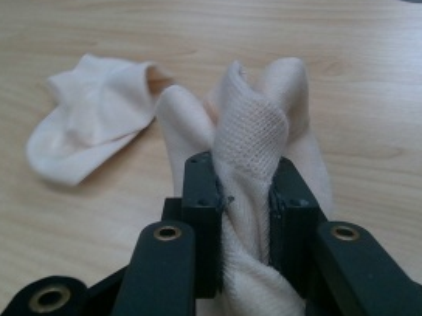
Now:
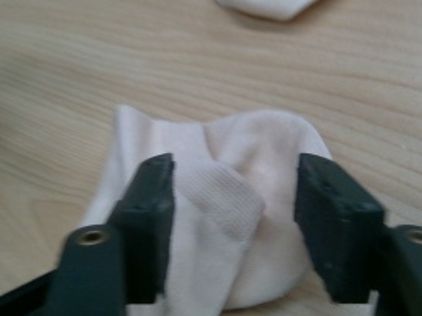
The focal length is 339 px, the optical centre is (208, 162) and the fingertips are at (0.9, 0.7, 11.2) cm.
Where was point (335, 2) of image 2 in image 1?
[125, 159]
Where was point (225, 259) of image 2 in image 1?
out of view
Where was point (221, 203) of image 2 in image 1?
out of view
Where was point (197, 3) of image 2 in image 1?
[16, 155]
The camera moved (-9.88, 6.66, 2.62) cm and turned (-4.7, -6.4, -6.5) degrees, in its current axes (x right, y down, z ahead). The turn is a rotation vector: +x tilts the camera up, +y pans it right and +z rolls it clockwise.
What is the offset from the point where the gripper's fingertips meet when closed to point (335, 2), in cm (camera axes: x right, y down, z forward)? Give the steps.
Match in image 1: (125, 159)
Lens distortion: small
With the camera's turn undone = (125, 159) rotated by (4.7, 6.4, 6.5) degrees = (166, 124)
Shift in x = 166 − 335 = -169 px
Pixels from centre = 166 − 208 = -42 px
Depth = (focal length × move right − pixels from centre × move ahead) / shift = (339 × (-9.88) − (-42) × 2.62) / (-169) = (-3349.32 − (-110.04)) / (-169) = -3239.28 / (-169) = 19.2 cm
Right of the camera ≈ 7.3 cm
Down from the camera ≈ -9.2 cm
Offset = (right, down, depth) − fingertips = (7.3, -9.2, 19.2) − (0.9, 0.7, 11.2) = (6.4, -9.9, 8.0) cm
Would closing now pinch that exact spot? no
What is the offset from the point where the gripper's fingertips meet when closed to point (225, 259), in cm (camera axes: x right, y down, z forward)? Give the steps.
Match in image 1: out of view, so can't triangulate
Depth by eye ≈ 10.2 cm
Right of the camera = (x − centre x) × depth / focal length = (225 − 208) × 10.2 / 339 = 0.5 cm
Down from the camera = (y − centre y) × depth / focal length = (259 − 162) × 10.2 / 339 = 2.9 cm
Offset = (right, down, depth) − fingertips = (0.5, 2.9, 10.2) − (0.9, 0.7, 11.2) = (-0.4, 2.2, -1.0) cm
Would closing now pinch that exact spot? no
